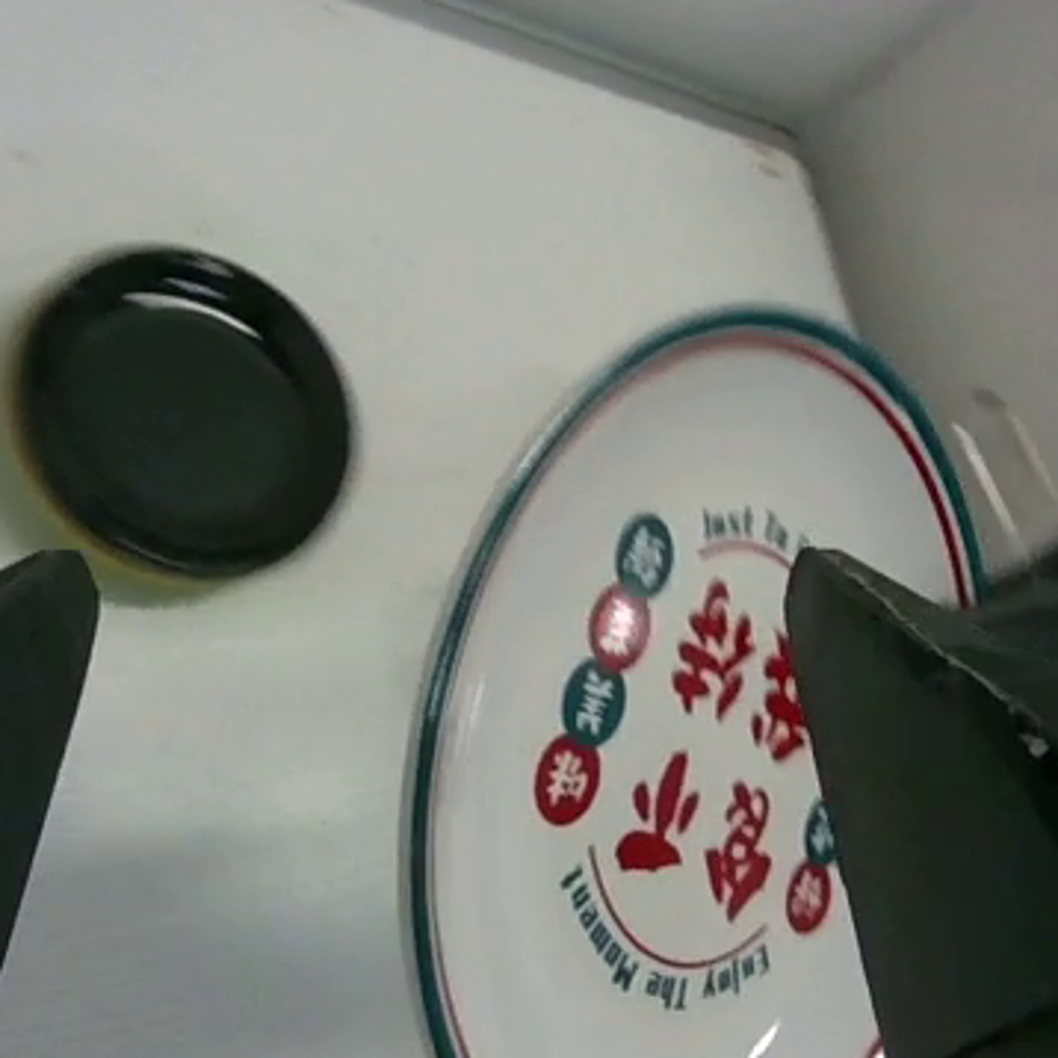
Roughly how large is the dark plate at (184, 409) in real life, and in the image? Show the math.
Real span ≈ 14.5 cm
Edges: (59, 289), (305, 536)
Span in pixels = √((305 − 59)² + (536 − 289)²) = 349 px
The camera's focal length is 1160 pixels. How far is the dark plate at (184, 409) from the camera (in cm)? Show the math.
Depth = focal length × real span ÷ span in pixels = 1160 × 14.5 ÷ 349 = 48.2 cm
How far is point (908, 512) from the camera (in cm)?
26.9
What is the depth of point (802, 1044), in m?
0.248
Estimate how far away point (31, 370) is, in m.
0.456
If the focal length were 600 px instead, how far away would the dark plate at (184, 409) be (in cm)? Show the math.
Depth = focal length × real span ÷ span in pixels = 600 × 14.5 ÷ 349 = 24.9 cm
